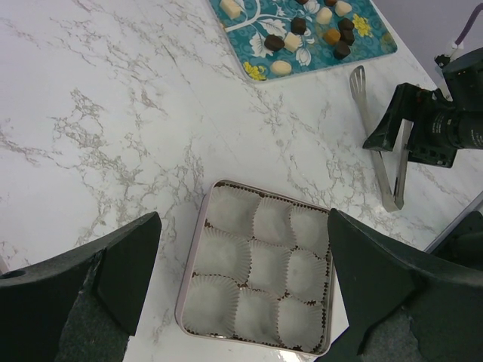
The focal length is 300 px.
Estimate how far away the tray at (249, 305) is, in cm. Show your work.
Real size ≈ 18.4 cm
Opposite edges: (250, 342), (274, 193)
Apparent size = √((274 - 250)² + (342 - 193)²) = 151 px
Distance = focal length × real size / apparent size = 300 × 18.4 / 151 = 36.6 cm
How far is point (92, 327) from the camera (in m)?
0.084
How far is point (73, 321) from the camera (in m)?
0.075
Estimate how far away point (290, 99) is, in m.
0.512
